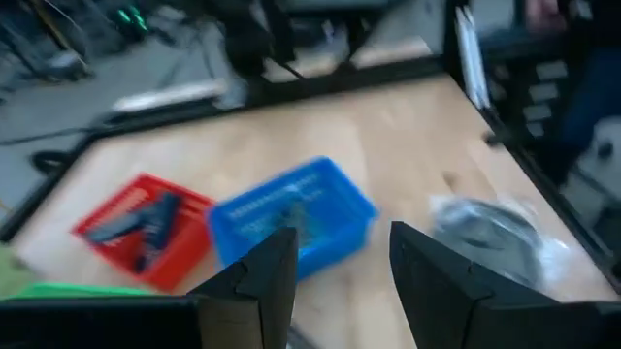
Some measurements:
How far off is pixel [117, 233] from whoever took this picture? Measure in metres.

0.403 metres

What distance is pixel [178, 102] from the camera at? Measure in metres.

0.759 metres

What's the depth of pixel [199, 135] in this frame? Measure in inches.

25.5 inches

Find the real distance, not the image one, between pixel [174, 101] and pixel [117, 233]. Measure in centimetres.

45.7 centimetres

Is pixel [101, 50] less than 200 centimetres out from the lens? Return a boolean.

false

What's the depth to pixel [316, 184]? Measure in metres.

0.416 metres

